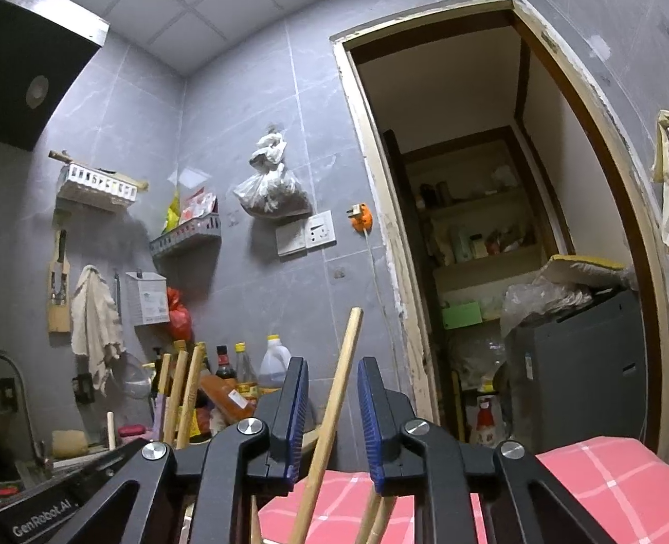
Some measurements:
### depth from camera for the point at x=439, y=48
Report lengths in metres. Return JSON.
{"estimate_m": 1.208}

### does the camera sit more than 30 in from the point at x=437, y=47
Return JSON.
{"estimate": true}

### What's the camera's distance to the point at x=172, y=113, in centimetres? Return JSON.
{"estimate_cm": 115.6}

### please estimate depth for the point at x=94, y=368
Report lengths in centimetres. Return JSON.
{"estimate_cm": 62.2}

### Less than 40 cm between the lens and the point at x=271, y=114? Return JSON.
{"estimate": false}

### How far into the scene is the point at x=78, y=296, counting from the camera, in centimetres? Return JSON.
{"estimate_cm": 64.9}

